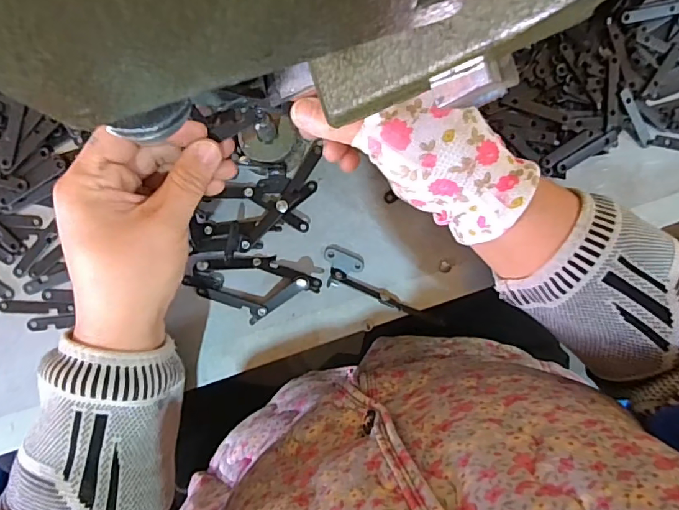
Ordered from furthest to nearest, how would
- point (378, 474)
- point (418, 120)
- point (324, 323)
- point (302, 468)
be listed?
1. point (324, 323)
2. point (302, 468)
3. point (378, 474)
4. point (418, 120)

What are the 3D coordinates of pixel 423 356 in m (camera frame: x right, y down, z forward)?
(0.078, 0.094, 0.449)

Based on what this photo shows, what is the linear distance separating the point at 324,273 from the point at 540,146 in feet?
0.597

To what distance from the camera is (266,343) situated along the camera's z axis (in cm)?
35.1

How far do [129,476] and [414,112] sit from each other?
0.248 m

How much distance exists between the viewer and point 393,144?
244 mm

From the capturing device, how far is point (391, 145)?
0.244m

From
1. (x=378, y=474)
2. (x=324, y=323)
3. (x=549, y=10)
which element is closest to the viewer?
(x=549, y=10)

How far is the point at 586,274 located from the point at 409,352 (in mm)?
220

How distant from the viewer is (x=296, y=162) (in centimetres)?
35.0

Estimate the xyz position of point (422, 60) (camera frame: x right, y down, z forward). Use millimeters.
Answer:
(25, -60, 150)

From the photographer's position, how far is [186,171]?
263 millimetres

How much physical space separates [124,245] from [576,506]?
240mm

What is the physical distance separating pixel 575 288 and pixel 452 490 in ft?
0.416

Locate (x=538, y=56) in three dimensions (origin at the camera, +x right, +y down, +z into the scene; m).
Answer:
(0.145, -0.144, 0.355)

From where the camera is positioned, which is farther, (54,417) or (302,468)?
(302,468)

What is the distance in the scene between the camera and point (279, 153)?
0.341 metres

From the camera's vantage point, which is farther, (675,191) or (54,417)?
(675,191)

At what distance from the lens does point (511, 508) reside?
22.2 cm

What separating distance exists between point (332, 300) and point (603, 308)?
0.567ft

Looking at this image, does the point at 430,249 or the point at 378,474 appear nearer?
the point at 378,474

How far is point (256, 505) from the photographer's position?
29.8 centimetres

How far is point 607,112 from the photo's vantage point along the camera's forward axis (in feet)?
1.159
